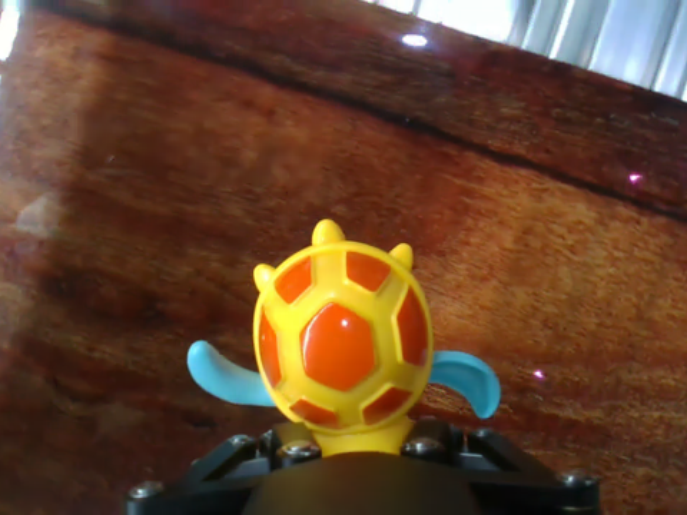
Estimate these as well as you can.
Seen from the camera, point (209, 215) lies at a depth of 0.387m.
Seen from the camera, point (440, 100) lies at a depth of 0.373m.
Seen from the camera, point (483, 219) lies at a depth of 0.375m.
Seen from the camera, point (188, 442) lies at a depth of 0.396m.
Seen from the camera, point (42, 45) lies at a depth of 0.388m.
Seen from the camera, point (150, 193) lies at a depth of 0.388m.
